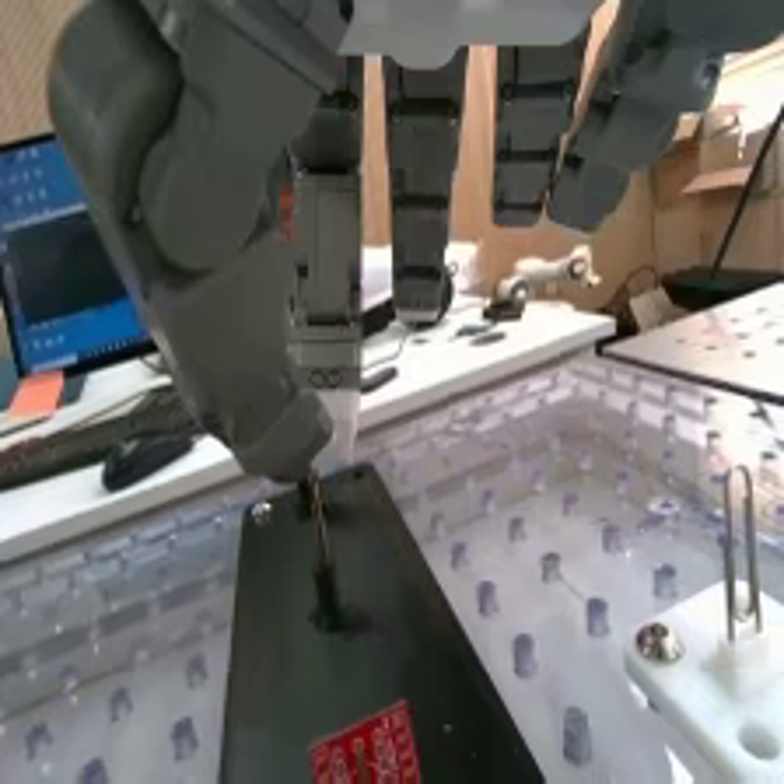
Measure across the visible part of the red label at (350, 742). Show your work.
True size ≈ 1.8 cm
Edges: (316, 742), (414, 742)
Apparent size = 414 - 316 = 98 px
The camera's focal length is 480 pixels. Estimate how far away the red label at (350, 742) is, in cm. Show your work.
Depth = focal length × true size / apparent size = 480 × 1.8 / 98 = 8.8 cm
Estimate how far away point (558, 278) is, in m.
2.578
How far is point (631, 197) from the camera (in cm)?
293.8
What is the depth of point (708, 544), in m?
0.155
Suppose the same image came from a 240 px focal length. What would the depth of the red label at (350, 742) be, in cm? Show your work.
Depth = focal length × true size / apparent size = 240 × 1.8 / 98 = 4.4 cm
